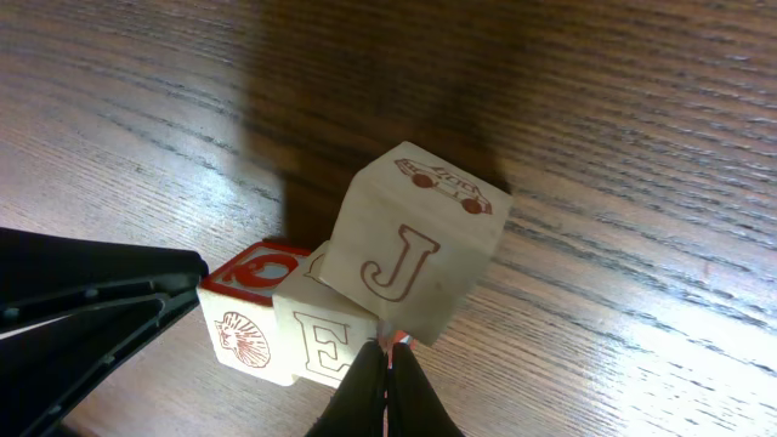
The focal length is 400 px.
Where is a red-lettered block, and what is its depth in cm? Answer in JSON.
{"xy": [236, 290], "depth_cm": 11.4}
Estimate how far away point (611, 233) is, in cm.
9.1
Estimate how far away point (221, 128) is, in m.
0.126
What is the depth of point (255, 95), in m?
0.116
